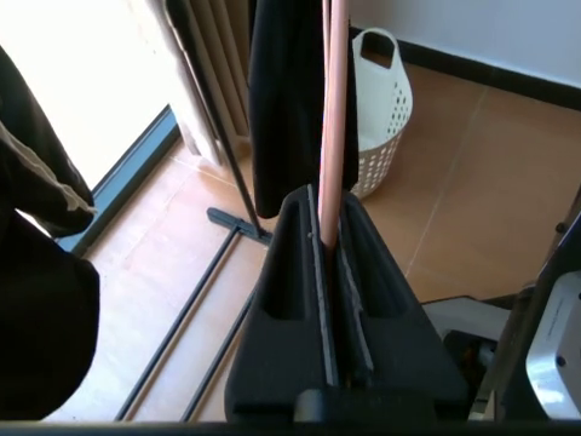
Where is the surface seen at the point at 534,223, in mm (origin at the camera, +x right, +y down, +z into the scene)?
(774, 17, 1230)

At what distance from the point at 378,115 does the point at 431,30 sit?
17.59 inches

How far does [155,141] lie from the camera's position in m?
1.52

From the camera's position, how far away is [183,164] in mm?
1536

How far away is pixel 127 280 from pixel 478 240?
1.16 m

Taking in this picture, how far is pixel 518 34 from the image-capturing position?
132.4 centimetres

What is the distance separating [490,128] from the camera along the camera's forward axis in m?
1.43

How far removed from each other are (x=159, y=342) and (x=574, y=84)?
1636 mm

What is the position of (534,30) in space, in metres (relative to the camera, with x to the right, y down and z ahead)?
(0.812, -0.624, 1.286)

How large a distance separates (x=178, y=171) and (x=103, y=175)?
27.8cm

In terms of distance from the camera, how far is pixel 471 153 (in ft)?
4.55

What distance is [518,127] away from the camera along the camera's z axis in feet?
4.64

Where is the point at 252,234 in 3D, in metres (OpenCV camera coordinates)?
(-0.130, 0.055, 1.333)

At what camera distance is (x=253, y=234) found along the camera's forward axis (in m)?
1.33

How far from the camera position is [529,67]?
54.71 inches

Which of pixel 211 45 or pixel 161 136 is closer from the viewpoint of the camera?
pixel 211 45

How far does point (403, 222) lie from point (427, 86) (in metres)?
0.64

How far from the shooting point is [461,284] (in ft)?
3.82

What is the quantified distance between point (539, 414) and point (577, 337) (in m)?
0.07
